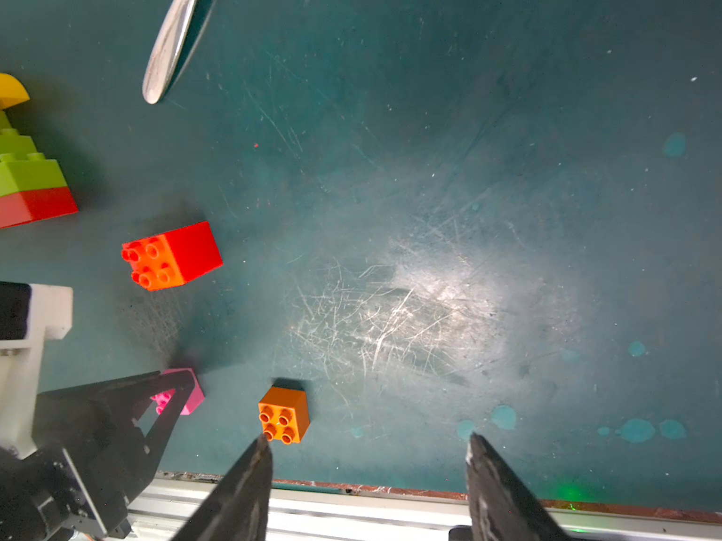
Sideways distance, fingertips to the red brick @ [172, 254]?
left: 12.4 cm
teleop check: sideways distance from claw to the orange brick @ [284, 415]?
left: 5.8 cm
Along the gripper's pointing direction, would the red brick @ [172, 254] lie beyond a 20 cm advance? (yes/no)
no
How far is the orange brick @ [284, 415] beyond where the jaws currently end, along the gripper axis?
10.7 cm
